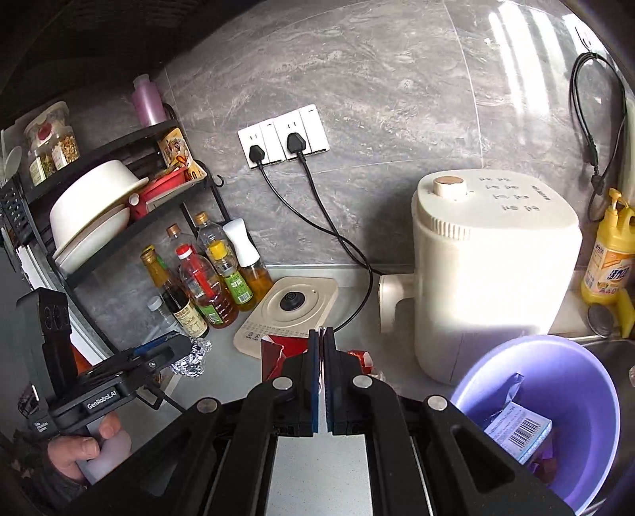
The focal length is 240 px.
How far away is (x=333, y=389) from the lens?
0.08 meters

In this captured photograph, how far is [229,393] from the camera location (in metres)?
0.40

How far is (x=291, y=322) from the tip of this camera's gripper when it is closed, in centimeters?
35.1

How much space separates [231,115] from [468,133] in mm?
438

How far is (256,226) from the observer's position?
562 mm

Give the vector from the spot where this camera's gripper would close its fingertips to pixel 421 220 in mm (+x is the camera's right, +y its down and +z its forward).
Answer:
(100, -86, 90)

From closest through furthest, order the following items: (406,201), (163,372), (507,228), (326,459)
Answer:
(507,228), (326,459), (406,201), (163,372)

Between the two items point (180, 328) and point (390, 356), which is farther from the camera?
point (180, 328)

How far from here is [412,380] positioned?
0.33 m

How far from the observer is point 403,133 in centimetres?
32.5

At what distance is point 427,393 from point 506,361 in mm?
170

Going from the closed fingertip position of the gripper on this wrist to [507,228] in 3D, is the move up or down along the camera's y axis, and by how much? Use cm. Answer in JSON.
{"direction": "up", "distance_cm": 7.2}

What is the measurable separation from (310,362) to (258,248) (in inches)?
21.47

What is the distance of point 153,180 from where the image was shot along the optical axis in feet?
1.24

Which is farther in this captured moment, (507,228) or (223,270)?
(223,270)

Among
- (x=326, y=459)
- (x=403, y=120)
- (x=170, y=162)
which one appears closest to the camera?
(x=326, y=459)

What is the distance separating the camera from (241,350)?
1.477 ft

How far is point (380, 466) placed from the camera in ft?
0.14

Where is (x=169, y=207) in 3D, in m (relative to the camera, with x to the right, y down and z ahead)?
(-0.288, -0.126, 0.400)

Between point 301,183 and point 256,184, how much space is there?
106 millimetres

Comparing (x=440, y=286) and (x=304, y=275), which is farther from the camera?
(x=304, y=275)

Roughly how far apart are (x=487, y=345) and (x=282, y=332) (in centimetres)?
35.4

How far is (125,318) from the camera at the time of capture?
17.78 inches

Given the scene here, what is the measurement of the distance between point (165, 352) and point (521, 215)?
12.60 inches

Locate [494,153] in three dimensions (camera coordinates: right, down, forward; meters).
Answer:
(0.283, -0.190, 0.278)

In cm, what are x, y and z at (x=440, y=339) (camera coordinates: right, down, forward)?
(14.3, 7.8, 25.1)

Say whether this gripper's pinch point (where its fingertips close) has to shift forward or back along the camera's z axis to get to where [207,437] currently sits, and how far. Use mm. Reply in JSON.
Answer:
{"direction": "back", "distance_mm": 78}
